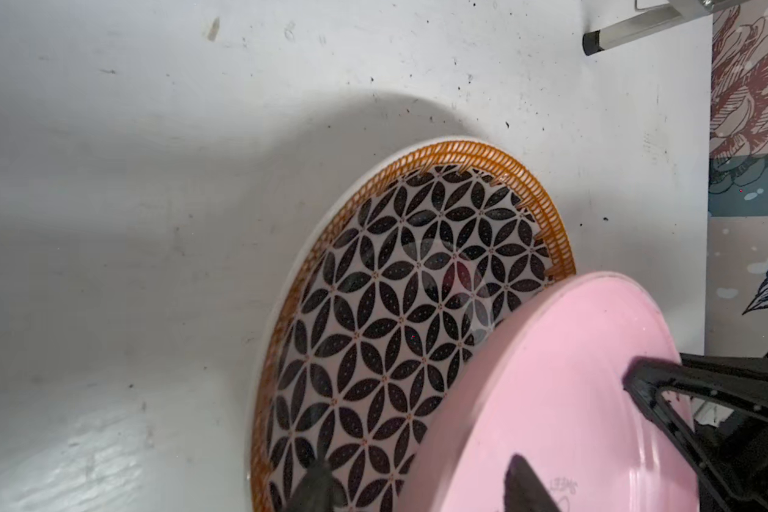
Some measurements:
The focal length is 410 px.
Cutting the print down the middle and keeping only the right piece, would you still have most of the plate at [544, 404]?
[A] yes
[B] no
[A] yes
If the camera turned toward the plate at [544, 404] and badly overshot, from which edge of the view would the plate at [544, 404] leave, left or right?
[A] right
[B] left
[B] left
